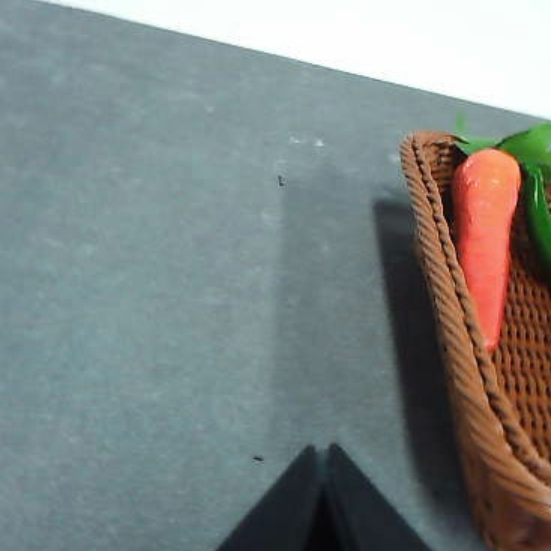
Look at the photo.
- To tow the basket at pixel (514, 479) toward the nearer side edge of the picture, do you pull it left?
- No
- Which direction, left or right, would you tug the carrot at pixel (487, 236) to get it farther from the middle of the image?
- Right
